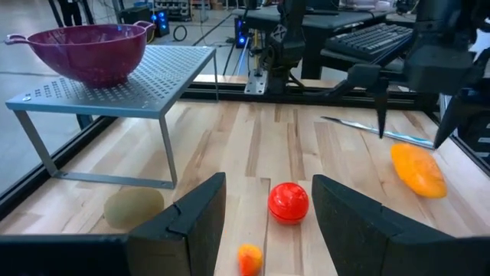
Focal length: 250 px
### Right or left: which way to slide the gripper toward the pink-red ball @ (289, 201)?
Right.

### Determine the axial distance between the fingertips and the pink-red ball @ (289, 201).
17.3 cm.

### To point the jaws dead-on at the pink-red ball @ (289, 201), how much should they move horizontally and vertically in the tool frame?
4.2 cm right, then 12.5 cm down.

